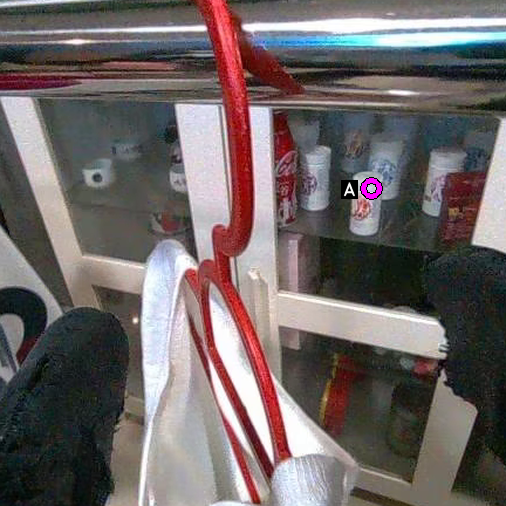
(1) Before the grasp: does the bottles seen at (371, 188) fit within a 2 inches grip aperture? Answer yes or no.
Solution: yes
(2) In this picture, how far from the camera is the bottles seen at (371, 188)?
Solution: About 26.3 inches from the camera.
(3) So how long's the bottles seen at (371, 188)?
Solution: 3.7 inches.
